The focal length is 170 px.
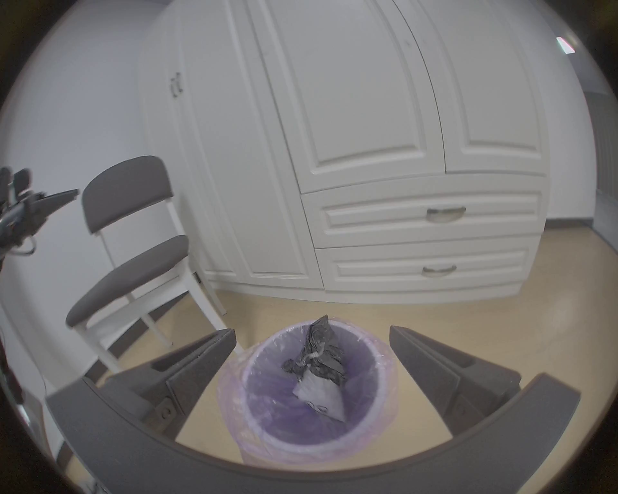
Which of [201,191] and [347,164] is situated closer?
[347,164]

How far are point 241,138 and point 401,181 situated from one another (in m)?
0.486

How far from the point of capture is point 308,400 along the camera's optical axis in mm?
244

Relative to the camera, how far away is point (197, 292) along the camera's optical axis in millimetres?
337

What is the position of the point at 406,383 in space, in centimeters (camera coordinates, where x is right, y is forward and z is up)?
(25.2, 31.9, -35.2)

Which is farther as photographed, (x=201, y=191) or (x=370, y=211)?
(x=201, y=191)

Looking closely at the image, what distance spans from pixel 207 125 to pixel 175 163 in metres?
0.286

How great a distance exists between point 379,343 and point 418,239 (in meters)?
0.323

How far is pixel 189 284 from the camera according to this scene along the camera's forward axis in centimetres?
32.3

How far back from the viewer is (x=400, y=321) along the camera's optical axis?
1.637 feet

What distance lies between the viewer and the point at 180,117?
459mm

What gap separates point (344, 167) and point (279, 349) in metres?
0.450

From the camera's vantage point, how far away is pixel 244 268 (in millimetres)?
747

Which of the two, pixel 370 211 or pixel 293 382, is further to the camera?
pixel 370 211

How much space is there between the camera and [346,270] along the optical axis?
0.559 meters

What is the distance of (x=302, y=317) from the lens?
0.638 metres

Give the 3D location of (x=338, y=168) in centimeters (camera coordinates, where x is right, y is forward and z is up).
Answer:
(7.6, 41.1, 20.8)

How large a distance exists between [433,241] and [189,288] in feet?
2.108

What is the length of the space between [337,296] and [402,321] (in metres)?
0.257

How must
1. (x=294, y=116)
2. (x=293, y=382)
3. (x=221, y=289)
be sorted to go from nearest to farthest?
(x=293, y=382)
(x=294, y=116)
(x=221, y=289)

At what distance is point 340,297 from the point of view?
0.639m

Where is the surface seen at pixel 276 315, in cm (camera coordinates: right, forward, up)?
(-14.2, 68.0, -29.1)

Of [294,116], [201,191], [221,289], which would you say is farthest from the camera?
[221,289]
